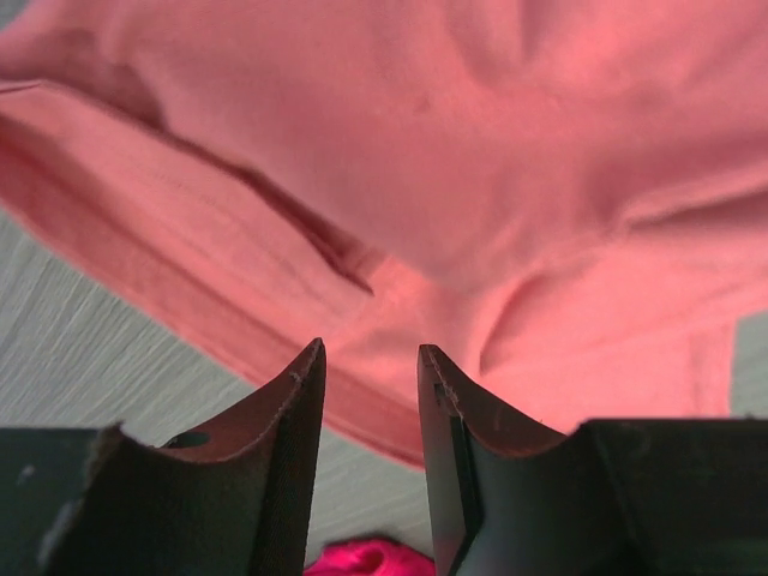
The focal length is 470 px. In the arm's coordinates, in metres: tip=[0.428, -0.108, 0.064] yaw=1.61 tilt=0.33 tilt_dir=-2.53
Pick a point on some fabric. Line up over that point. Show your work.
Fabric: pixel (519, 185)
Going straight down, the gripper lands at: (397, 269)
Error right in the picture ≈ 0.038 m
Error up in the picture ≈ 0.047 m
Picture right, in the arm's axes = (cos(yaw), sin(yaw)) = (cos(1.61), sin(1.61)) = (-0.039, 0.999)
Picture up, in the arm's axes = (-sin(yaw), cos(yaw)) = (-0.999, -0.039)
Move = error right × picture right + error up × picture up = 0.038 × (-0.039, 0.999) + 0.047 × (-0.999, -0.039) = (-0.048, 0.036) m
Target = tip + move = (0.428, -0.108) + (-0.048, 0.036) = (0.380, -0.072) m
Length of the move = √((-0.048)² + 0.036²) = 0.060 m
Lined up before moving (within 0.02 m)? 0.060 ≥ 0.02, so no
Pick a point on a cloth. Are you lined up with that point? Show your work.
Cloth: pixel (366, 557)
Going straight down, the gripper lands at: (397, 269)
Error right in the picture ≈ -0.016 m
Error up in the picture ≈ -0.233 m
Picture right, in the arm's axes = (cos(yaw), sin(yaw)) = (cos(1.61), sin(1.61)) = (-0.039, 0.999)
Picture up, in the arm's axes = (-sin(yaw), cos(yaw)) = (-0.999, -0.039)
Move = error right × picture right + error up × picture up = -0.016 × (-0.039, 0.999) + (-0.233) × (-0.999, -0.039) = (0.233, -0.007) m
Target = tip + move = (0.428, -0.108) + (0.233, -0.007) = (0.661, -0.115) m
Length of the move = √(0.233² + (-0.007)²) = 0.233 m
Lined up (within 0.02 m)? 0.233 ≥ 0.02, so no
